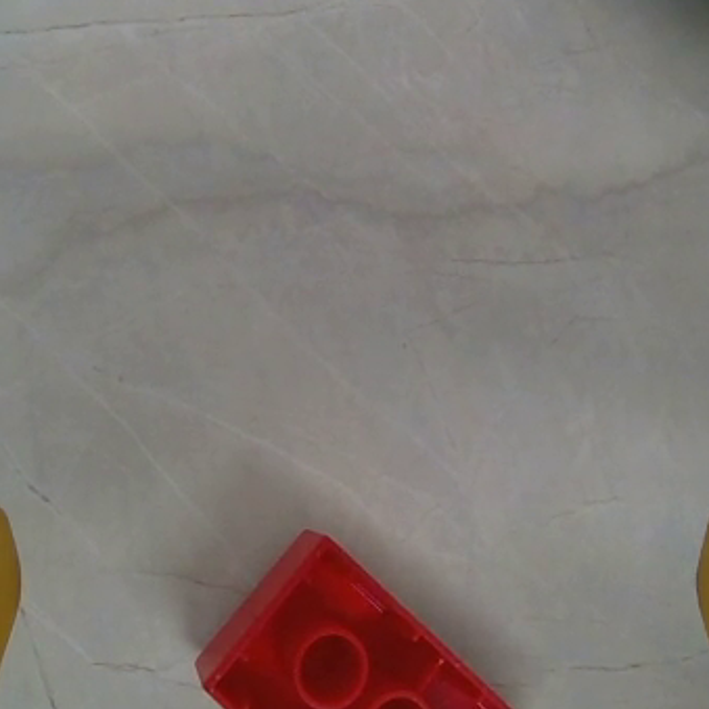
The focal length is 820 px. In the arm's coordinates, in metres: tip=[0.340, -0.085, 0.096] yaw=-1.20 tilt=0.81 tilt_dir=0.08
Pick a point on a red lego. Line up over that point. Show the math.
Red lego: at (318, 659)
Going straight down, the gripper lands at: (246, 537)
Offset right in the picture ≈ 0.010 m
Offset up in the picture ≈ -0.020 m
Picture right, in the arm's axes = (cos(yaw), sin(yaw)) = (cos(-1.20), sin(-1.20)) = (0.362, -0.932)
Picture up, in the arm's axes = (-sin(yaw), cos(yaw)) = (0.932, 0.362)
Move = offset right × picture right + offset up × picture up = 0.010 × (0.362, -0.932) + (-0.020) × (0.932, 0.362) = (-0.015, -0.017) m
New position = tip + move = (0.340, -0.085) + (-0.015, -0.017) = (0.325, -0.102) m
Distance to move = √((-0.015)² + (-0.017)²) = 0.023 m
Lined up to begin with (within 0.02 m)? 0.023 ≥ 0.02, so no
